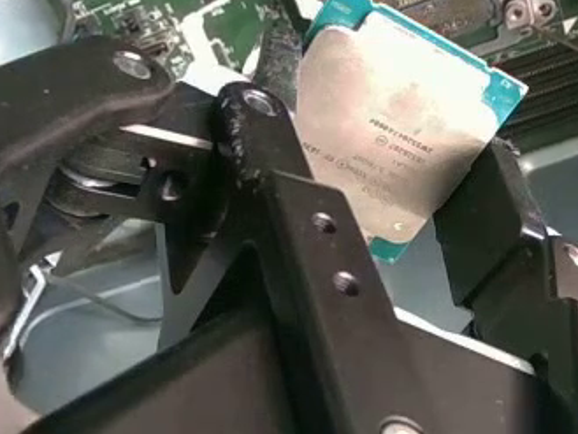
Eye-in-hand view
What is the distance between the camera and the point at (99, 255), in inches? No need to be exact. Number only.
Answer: 15
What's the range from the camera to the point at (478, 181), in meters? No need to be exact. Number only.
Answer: 0.14
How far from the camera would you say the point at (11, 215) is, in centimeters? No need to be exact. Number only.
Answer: 9
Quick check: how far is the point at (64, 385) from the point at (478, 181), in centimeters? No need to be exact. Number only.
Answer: 23
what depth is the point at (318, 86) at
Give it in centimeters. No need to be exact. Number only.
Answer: 13
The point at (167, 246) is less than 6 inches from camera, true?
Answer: Yes.
